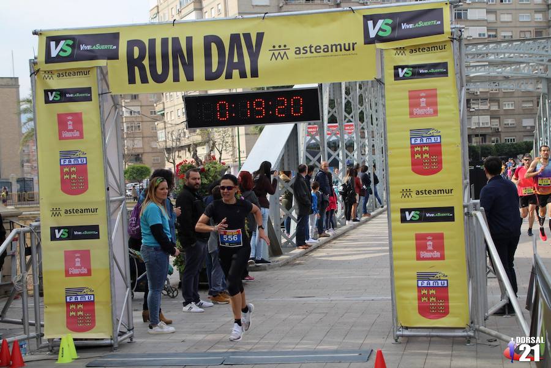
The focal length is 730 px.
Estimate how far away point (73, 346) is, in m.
7.75
